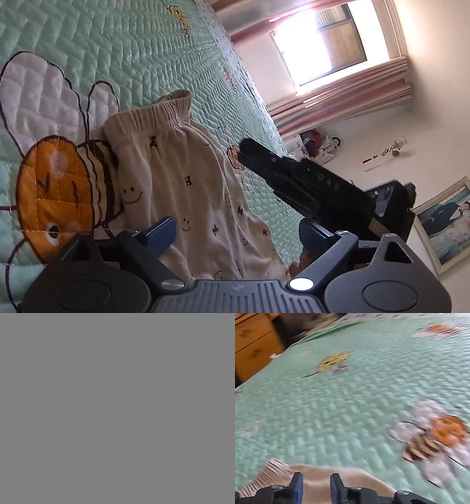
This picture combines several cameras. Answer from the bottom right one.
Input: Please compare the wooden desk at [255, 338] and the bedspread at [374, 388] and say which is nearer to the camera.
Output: The bedspread
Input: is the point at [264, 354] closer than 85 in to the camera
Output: Yes
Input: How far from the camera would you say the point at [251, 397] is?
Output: 520 mm
